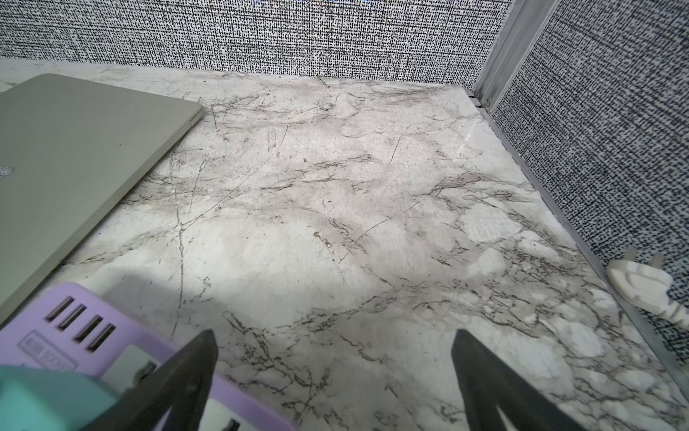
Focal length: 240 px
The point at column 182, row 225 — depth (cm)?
Approximately 20.1 cm
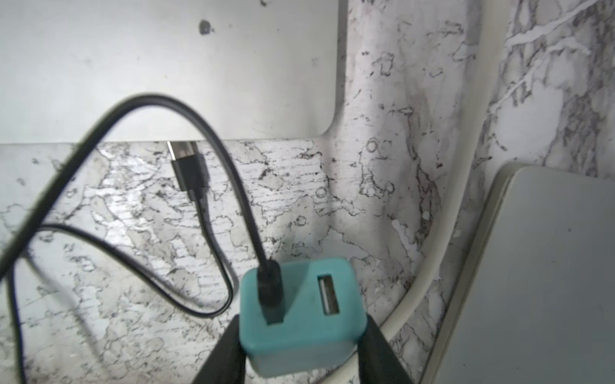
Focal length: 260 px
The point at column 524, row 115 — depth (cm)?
Approximately 12.9 cm
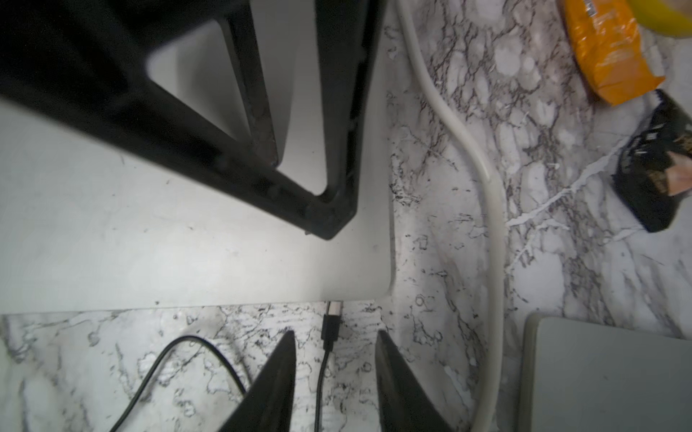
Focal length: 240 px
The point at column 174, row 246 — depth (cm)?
Approximately 11.6 cm
